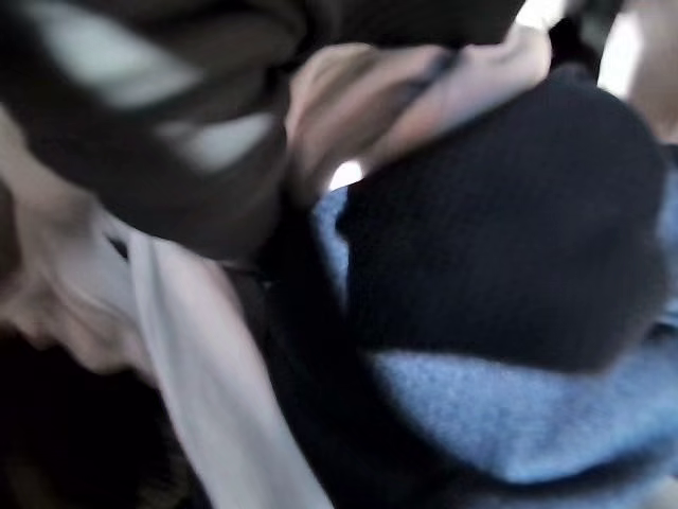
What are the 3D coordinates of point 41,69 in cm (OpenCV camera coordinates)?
(-4.6, -3.3, 5.4)

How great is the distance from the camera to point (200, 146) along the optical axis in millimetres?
61

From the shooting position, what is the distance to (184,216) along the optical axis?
6.8 cm

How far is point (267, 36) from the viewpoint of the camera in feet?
0.173

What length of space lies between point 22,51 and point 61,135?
0.014 m

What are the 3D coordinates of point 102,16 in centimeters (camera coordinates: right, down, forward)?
(-3.3, -3.8, 5.0)

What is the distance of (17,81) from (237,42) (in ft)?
0.130

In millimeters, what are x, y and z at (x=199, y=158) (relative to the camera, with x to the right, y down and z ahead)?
(-23, -20, 62)

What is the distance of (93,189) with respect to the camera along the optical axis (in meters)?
0.064

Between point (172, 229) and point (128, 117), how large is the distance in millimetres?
24

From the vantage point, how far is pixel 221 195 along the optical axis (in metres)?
0.065

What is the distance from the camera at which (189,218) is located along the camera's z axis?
0.224ft

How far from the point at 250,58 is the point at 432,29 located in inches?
1.52

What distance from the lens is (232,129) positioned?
64 mm

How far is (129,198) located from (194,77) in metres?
0.026

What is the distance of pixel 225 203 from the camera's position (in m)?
0.067

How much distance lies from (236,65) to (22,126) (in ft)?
0.121

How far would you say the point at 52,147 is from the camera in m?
0.056
